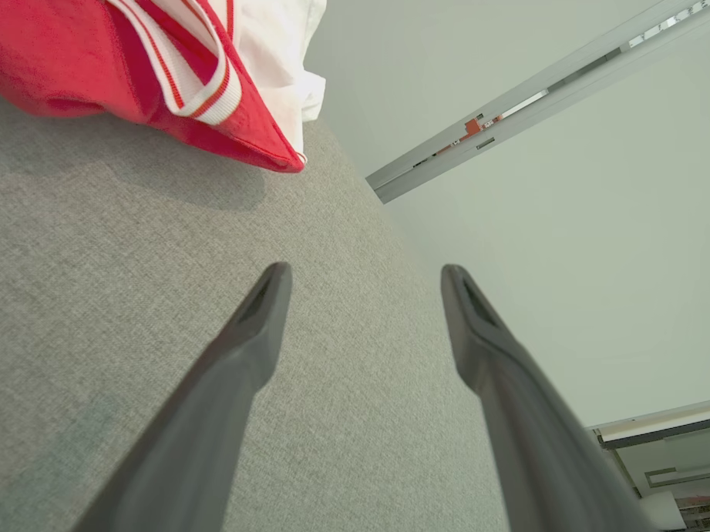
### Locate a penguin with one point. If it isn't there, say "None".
None

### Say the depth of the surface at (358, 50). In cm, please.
64.1

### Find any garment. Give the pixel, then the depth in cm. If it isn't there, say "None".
(93, 53), 13.0 cm

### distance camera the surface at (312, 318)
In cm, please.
24.7

